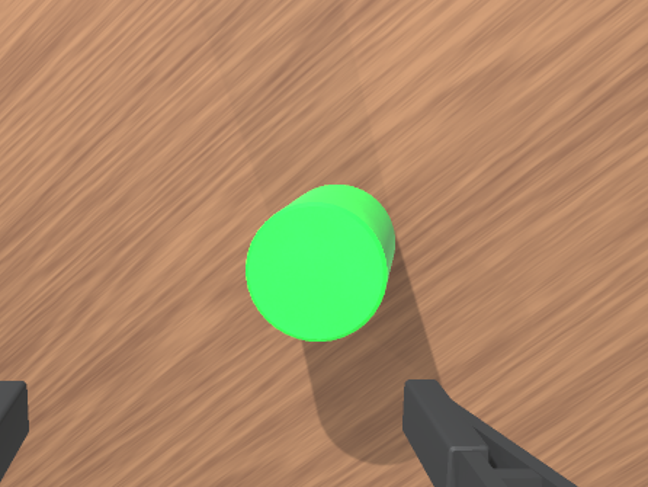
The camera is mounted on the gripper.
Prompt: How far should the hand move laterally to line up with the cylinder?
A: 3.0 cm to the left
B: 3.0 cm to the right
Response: B: 3.0 cm to the right

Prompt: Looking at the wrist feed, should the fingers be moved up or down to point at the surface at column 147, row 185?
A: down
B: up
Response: B: up

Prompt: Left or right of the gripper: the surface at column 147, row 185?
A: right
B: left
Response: B: left

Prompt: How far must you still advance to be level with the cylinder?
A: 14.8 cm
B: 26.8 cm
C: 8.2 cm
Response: C: 8.2 cm

